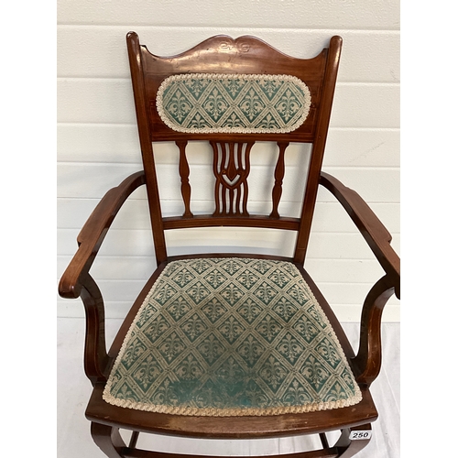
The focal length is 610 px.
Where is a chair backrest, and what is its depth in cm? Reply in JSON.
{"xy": [233, 124], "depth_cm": 137.5}
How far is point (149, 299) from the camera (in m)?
1.34
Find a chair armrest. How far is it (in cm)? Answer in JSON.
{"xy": [95, 234], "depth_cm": 115.2}
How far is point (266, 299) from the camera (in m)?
1.32
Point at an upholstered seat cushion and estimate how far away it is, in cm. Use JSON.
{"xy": [232, 343], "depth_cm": 122.6}
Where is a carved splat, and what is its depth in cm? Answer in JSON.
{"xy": [184, 179], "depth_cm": 147.2}
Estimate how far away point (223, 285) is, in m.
1.36
